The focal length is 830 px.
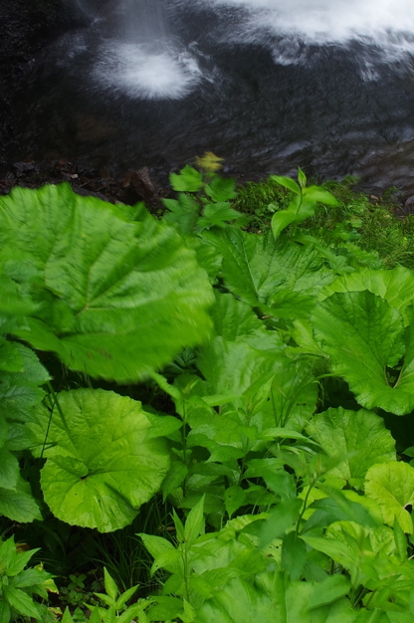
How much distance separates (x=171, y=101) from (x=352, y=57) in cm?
181

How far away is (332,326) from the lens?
2312 millimetres

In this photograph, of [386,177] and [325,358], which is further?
[386,177]

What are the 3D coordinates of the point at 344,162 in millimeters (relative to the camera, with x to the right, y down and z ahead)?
(1114, -1195, 6538)

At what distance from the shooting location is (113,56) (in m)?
7.91

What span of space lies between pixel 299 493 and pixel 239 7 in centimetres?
770

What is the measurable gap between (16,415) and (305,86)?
6169 millimetres

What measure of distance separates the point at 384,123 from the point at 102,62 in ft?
8.96

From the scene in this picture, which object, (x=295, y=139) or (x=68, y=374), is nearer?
(x=68, y=374)

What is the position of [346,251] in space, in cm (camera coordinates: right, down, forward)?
(74, -32, 428)

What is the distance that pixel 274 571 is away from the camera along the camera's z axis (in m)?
1.33

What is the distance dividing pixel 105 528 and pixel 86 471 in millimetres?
156

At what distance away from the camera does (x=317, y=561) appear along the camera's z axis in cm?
154

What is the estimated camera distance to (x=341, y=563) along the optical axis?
146cm

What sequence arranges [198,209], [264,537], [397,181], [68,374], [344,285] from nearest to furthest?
1. [264,537]
2. [68,374]
3. [344,285]
4. [198,209]
5. [397,181]

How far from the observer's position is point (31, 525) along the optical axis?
2034 millimetres

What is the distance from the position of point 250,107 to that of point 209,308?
528 centimetres

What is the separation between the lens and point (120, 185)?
623cm

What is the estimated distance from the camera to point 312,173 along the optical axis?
6448 mm

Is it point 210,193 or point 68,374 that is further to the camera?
point 210,193

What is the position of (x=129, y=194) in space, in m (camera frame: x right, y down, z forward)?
(-0.54, -0.85, 6.08)

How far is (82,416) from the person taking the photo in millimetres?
2021

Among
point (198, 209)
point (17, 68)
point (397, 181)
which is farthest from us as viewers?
point (17, 68)
